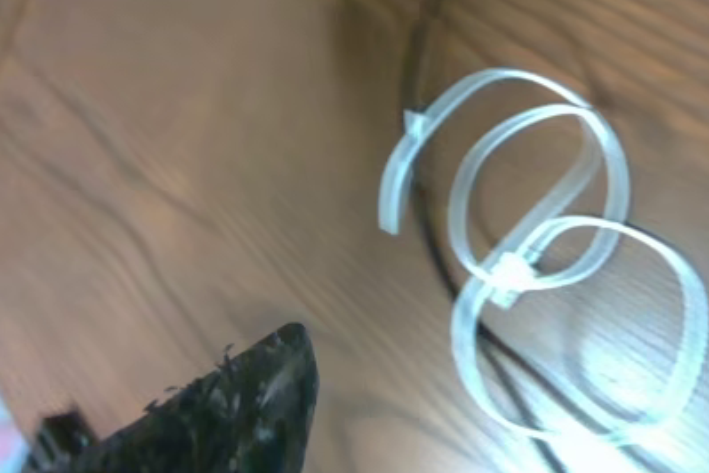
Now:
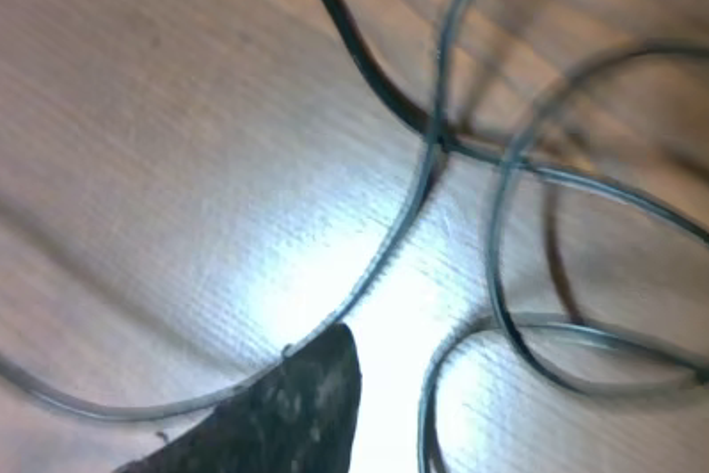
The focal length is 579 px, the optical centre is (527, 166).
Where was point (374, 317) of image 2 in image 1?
out of view
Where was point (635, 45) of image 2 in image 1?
out of view
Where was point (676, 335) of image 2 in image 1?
out of view
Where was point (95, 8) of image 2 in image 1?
out of view
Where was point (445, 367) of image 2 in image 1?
out of view
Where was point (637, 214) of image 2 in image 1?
out of view
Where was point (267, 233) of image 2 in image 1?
out of view
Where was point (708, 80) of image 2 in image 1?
out of view
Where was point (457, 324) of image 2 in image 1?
out of view
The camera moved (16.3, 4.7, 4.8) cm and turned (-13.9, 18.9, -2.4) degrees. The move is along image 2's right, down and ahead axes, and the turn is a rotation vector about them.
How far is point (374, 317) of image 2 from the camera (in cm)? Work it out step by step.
Match in image 1: out of view, so can't triangulate
Depth: about 21.5 cm
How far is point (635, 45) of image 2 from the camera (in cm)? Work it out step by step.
Match in image 1: out of view, so can't triangulate
Depth: about 19.4 cm
